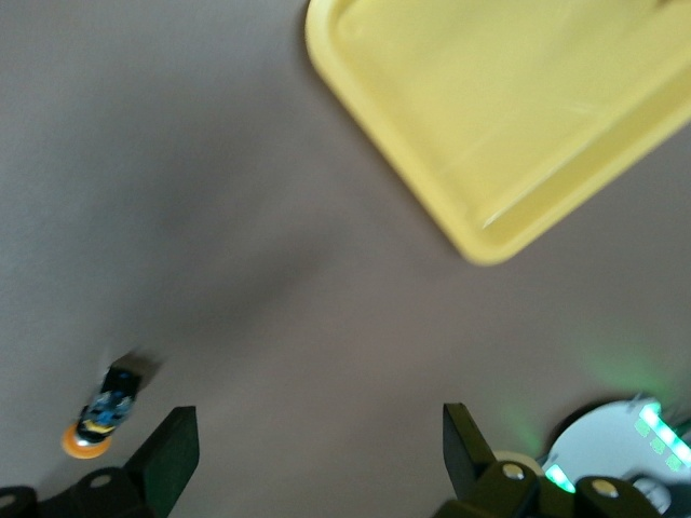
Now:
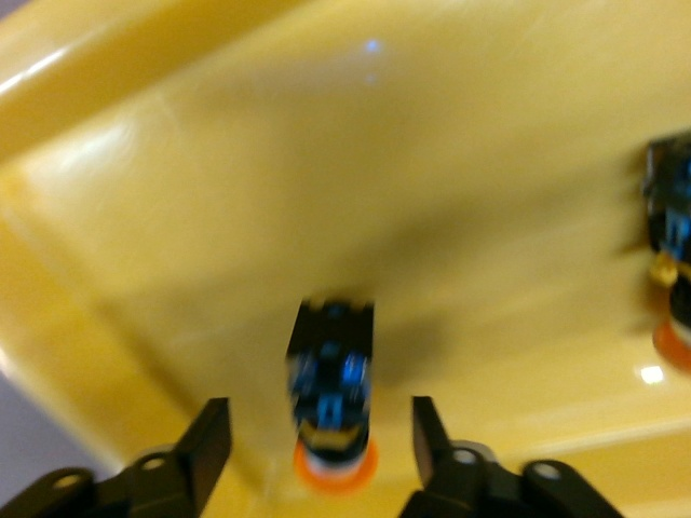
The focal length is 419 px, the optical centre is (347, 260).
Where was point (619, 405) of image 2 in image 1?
[663, 57]
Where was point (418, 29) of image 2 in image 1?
out of view
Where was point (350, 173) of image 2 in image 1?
out of view
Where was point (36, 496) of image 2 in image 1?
on the gripper
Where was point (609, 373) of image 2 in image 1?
[655, 36]
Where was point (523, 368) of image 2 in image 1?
[612, 51]
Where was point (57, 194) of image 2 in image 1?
[372, 19]
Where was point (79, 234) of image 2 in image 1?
[381, 44]
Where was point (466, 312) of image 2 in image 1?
[580, 22]
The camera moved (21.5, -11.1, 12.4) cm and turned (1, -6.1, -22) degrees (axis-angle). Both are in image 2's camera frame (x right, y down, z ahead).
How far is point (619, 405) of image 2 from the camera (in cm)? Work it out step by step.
In image 1: (663, 57)
Lens distortion: small
Without the rotation = (663, 57) rotated by (-1, 6.1, 22) degrees = (796, 200)
Disparity in y = 200 - 405 = -205 px
Pixels from centre = 200 - 260 = -60 px
Depth = (focal length * move down - pixels from centre * move ahead) / disparity = (419 * (-11.1) - (-60) * 12.4) / (-205) = (-4650.9 - (-744)) / (-205) = -3906.9 / (-205) = 19.1 cm
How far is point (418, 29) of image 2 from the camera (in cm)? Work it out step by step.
In image 1: out of view, so can't triangulate
Estimated depth ~ 12.1 cm
